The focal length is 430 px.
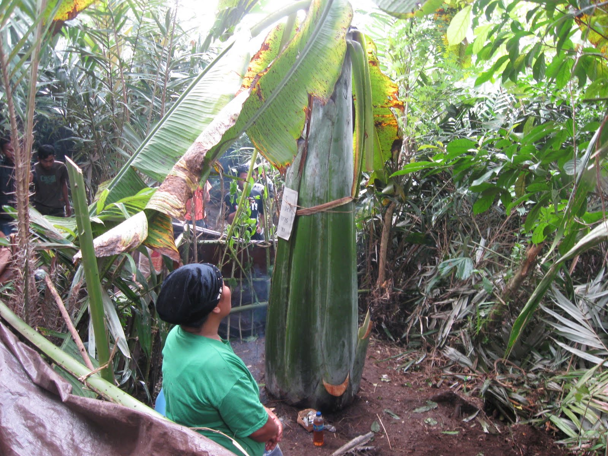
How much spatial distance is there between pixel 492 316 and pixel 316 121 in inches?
73.7

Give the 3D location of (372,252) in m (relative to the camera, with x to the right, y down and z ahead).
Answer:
(0.69, 0.25, 4.29)

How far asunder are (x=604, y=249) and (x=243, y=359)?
2869 millimetres

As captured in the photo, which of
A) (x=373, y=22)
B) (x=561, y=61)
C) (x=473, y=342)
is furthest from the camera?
(x=373, y=22)

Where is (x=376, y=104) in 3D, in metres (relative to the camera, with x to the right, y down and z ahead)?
(0.52, -0.89, 3.07)

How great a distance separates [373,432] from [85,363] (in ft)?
5.91

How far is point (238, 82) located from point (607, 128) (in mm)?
1409

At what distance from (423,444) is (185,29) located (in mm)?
4012

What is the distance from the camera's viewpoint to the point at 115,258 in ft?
5.29

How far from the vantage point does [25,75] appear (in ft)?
4.48

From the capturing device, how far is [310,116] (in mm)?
2609

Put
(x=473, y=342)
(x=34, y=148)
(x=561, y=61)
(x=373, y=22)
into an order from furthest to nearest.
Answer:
(x=34, y=148) > (x=373, y=22) > (x=473, y=342) > (x=561, y=61)

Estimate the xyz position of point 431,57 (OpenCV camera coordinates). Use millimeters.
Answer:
(1154, -1539, 3857)

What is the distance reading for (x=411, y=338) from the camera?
3.83m

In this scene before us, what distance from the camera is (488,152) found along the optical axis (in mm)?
2383

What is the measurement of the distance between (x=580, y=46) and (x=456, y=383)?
2359 millimetres

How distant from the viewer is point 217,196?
704 centimetres

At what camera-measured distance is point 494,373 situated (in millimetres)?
2943

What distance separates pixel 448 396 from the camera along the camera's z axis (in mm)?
2840

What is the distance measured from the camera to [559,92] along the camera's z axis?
7.82ft

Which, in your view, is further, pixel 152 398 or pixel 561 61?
pixel 152 398

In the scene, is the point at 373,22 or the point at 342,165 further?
the point at 373,22

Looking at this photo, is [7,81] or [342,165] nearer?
[7,81]
